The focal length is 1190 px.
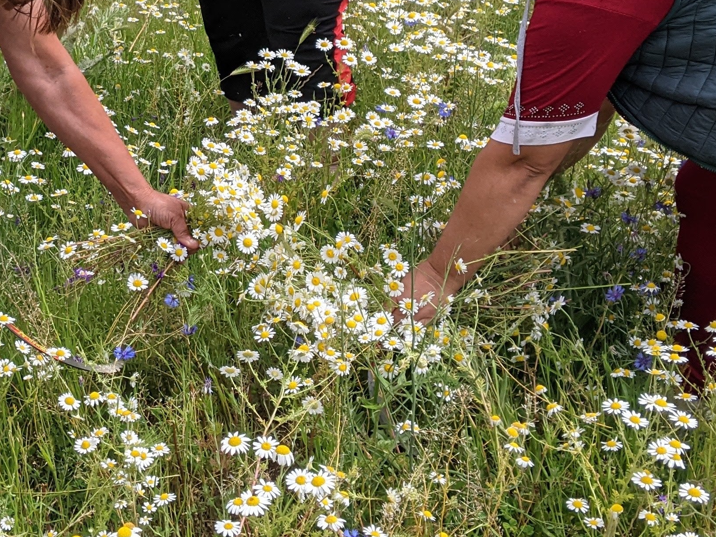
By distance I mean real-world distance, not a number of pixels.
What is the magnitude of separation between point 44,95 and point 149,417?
2.99ft

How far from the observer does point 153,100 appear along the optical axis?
16.1ft

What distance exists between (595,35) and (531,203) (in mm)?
467

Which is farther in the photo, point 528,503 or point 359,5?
point 359,5

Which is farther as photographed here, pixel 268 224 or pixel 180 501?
pixel 268 224

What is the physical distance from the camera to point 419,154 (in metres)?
4.21

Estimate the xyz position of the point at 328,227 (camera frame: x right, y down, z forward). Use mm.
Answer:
(-98, -133, 3895)

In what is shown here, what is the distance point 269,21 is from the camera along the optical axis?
4687mm

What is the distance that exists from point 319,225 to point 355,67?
4.30 ft

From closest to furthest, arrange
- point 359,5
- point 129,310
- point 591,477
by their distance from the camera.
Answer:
point 591,477 < point 129,310 < point 359,5

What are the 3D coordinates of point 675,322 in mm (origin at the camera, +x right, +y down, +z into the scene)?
(834, 134, 3422)

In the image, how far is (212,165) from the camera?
3.22 metres

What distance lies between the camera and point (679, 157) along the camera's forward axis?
4.45 meters

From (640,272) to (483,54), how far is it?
112cm

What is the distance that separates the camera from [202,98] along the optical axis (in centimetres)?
496

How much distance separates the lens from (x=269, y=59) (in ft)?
13.4

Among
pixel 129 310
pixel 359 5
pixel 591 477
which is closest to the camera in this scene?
pixel 591 477

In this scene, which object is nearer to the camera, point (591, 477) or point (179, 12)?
point (591, 477)

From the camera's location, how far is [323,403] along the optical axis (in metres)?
2.92

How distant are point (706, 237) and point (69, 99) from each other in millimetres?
1828

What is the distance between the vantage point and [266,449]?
254 centimetres

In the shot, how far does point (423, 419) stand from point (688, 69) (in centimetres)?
107

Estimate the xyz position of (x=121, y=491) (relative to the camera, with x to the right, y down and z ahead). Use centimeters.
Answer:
(-52, 48, 262)
